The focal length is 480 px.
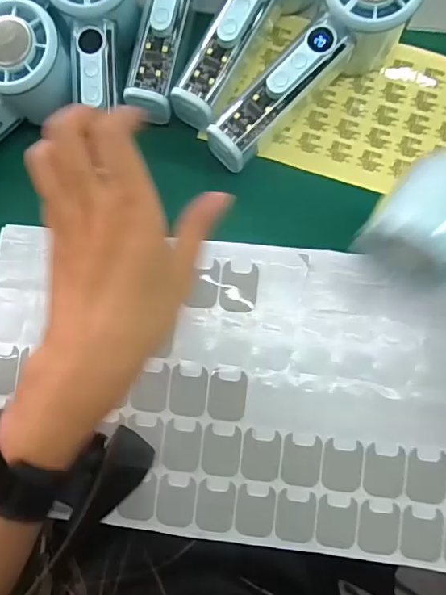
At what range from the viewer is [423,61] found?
0.356 meters

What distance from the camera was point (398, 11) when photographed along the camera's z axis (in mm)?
305

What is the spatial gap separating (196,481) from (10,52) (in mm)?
295

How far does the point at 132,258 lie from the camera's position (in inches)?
9.21

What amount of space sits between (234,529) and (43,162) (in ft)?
0.838

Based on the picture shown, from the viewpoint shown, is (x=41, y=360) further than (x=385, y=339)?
No

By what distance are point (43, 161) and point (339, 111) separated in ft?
0.706

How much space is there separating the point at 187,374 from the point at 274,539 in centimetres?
12.4

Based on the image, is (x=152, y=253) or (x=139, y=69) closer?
(x=152, y=253)

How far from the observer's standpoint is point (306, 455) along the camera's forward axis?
31.9 cm

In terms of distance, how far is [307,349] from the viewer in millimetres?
330

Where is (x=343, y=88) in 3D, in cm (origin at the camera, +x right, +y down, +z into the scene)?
(8.2, -14.5, 35.6)

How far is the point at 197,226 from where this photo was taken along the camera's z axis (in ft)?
0.891

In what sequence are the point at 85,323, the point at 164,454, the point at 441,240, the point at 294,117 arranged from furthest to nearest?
the point at 294,117, the point at 164,454, the point at 441,240, the point at 85,323

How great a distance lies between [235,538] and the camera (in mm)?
312

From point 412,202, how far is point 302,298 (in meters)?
0.096

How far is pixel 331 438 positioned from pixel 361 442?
0.063 feet

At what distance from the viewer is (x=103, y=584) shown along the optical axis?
319 millimetres

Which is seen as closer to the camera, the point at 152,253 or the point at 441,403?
the point at 152,253

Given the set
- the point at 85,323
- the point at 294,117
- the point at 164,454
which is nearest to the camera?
the point at 85,323

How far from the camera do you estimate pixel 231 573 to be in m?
0.357

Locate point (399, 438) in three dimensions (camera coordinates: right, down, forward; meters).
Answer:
(0.115, 0.094, 0.322)

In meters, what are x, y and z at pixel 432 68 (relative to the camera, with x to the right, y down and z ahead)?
(0.143, -0.157, 0.358)
